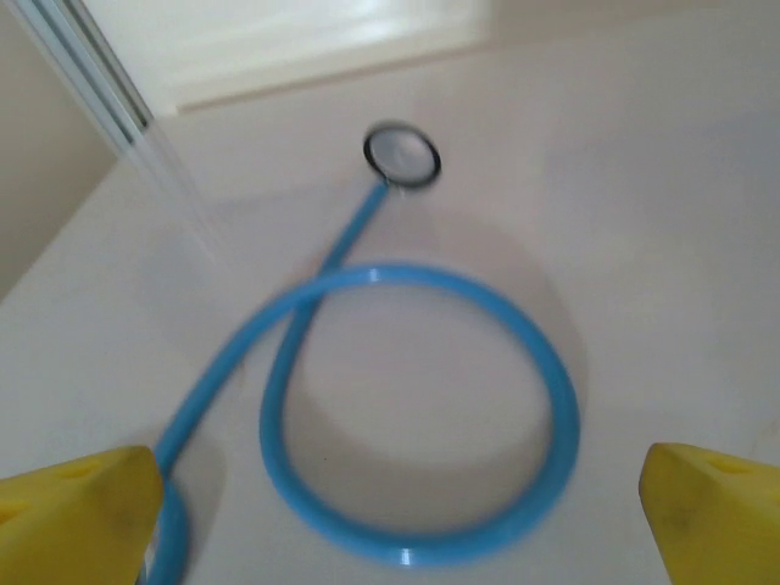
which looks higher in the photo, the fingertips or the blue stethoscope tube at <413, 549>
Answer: The fingertips
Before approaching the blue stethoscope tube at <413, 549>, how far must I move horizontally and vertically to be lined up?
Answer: Right by 0.2 in, then down by 2.1 in
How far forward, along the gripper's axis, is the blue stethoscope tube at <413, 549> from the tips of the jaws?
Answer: 0.9 in
